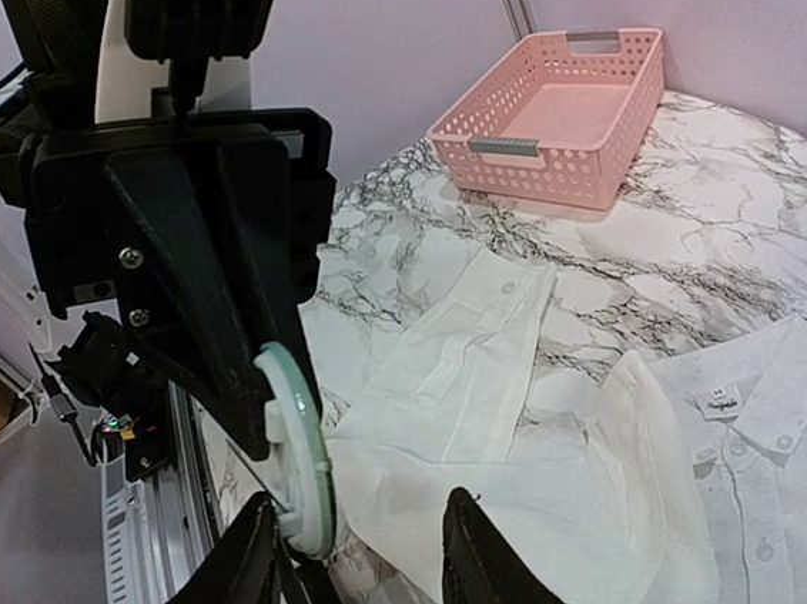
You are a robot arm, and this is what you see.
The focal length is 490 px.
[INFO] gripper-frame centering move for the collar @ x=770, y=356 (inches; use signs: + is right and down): [11.6, 3.1]
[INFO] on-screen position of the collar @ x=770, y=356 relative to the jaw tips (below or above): above
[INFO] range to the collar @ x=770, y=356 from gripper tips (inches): 13.1
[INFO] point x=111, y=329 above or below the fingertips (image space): above
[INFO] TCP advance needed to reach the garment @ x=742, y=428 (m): 0.099
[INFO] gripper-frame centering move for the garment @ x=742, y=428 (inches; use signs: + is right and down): [9.7, 4.1]
